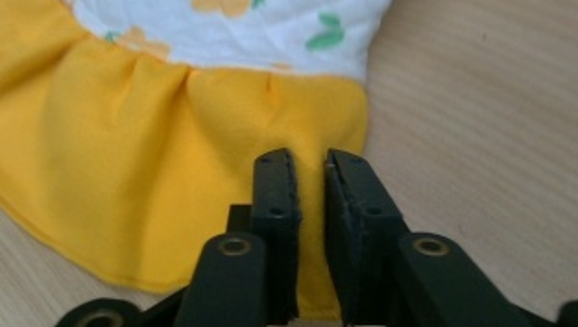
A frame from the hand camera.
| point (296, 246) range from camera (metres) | 0.075 |
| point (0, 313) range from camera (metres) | 0.126 |
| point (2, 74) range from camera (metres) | 0.154 |
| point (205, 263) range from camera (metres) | 0.064 |
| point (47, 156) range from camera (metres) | 0.127 |
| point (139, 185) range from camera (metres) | 0.113 |
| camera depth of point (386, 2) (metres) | 0.130 |
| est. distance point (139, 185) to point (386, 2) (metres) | 0.096 |
